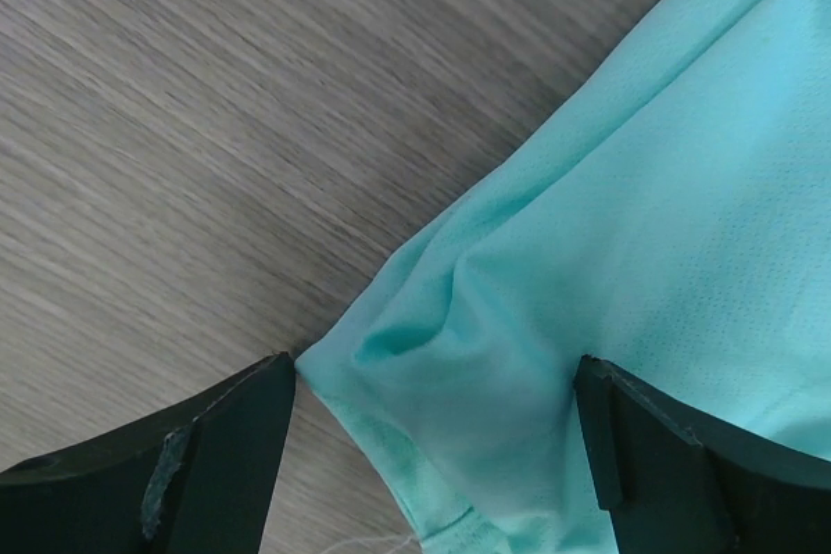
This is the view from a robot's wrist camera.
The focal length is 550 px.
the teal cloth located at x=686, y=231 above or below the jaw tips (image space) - Above.
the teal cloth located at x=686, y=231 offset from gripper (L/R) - 6.5cm to the right.
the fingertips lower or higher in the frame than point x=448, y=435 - Higher.
